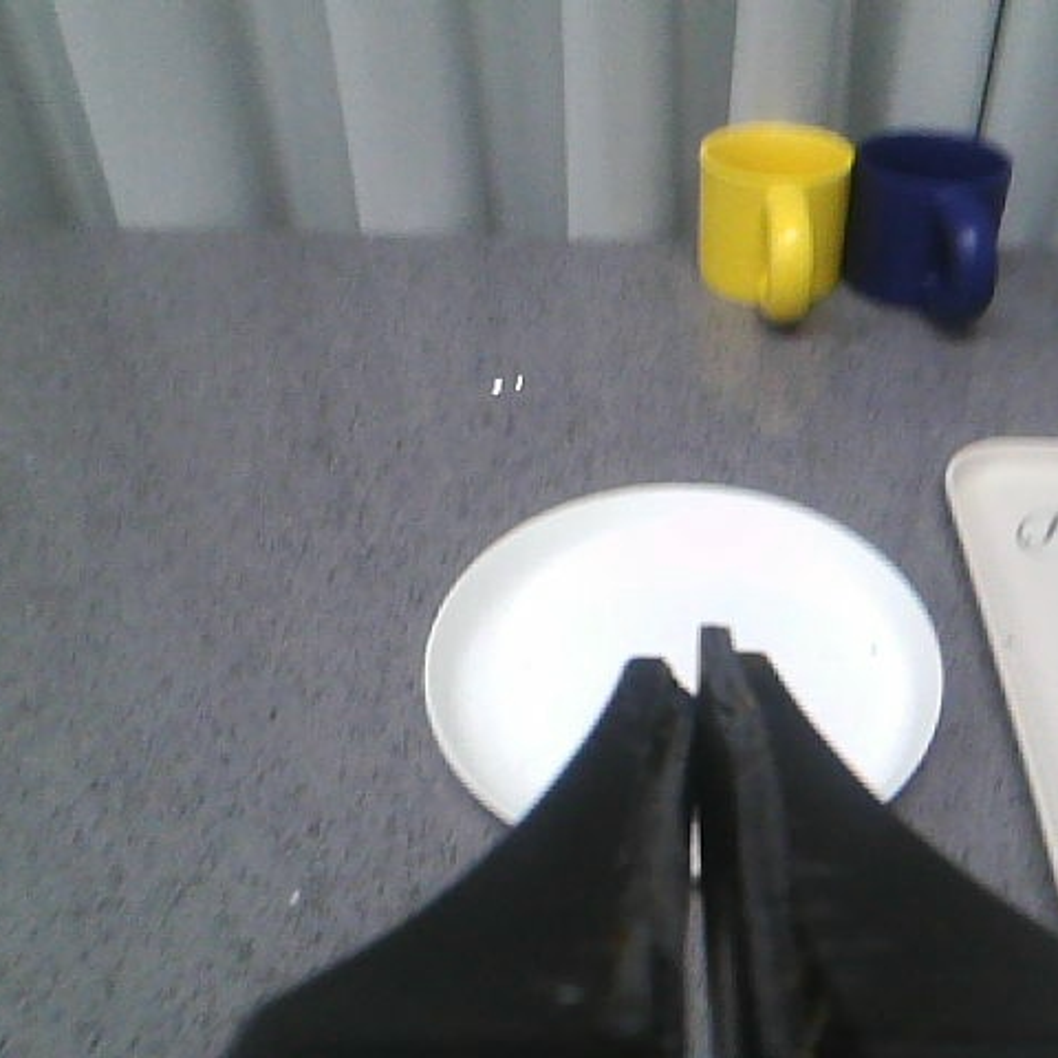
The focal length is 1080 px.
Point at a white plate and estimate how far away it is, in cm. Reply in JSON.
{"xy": [609, 578], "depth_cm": 45.0}
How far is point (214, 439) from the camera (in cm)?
52.8
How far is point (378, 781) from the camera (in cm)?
37.3
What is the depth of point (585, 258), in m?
0.684
